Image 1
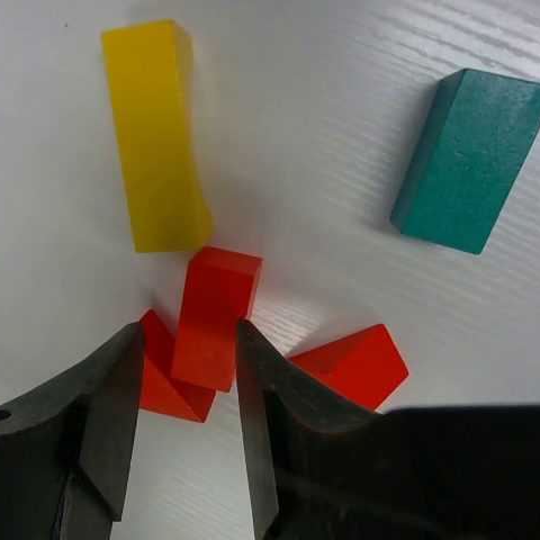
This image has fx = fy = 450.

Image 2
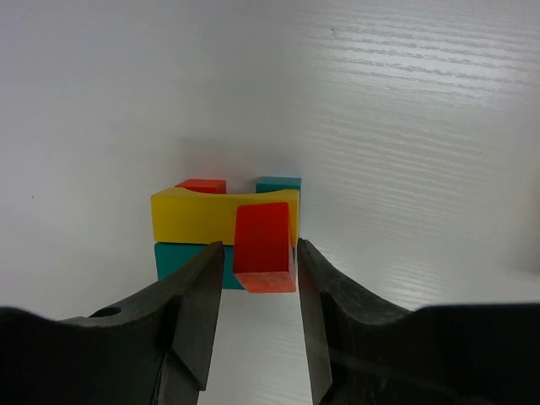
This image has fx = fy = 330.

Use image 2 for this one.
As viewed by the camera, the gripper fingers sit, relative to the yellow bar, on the right.
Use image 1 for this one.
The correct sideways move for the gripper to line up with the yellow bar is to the left.
